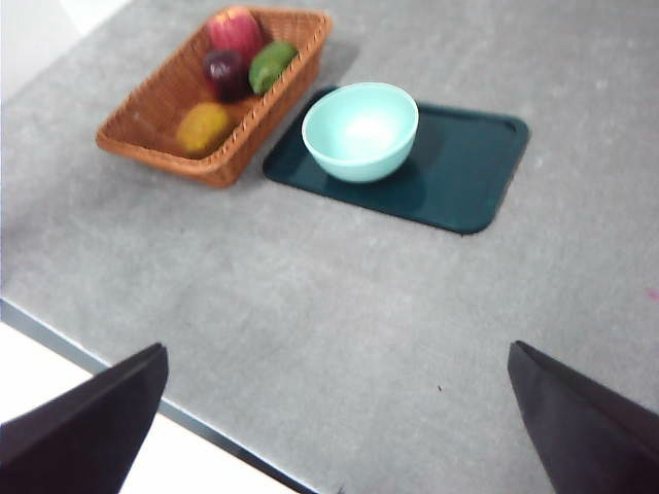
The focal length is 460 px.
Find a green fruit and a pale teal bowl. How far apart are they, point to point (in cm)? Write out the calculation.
Green fruit: pixel (273, 59), depth ≈ 56.9 cm
Pale teal bowl: pixel (360, 128), depth ≈ 52.2 cm
Offset in the image plane ≈ 14.2 cm
Depth offset = 56.9 - 52.2 = 4.7 cm
Straight-line distance = √(offset in the image plane² + depth offset²) = √(14.2² + 4.7²) = 15.0 cm
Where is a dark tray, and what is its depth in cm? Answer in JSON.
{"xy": [451, 182], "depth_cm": 47.6}
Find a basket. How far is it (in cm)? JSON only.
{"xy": [138, 131], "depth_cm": 58.2}
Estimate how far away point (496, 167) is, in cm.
47.6
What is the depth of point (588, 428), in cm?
8.9
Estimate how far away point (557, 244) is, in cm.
41.7
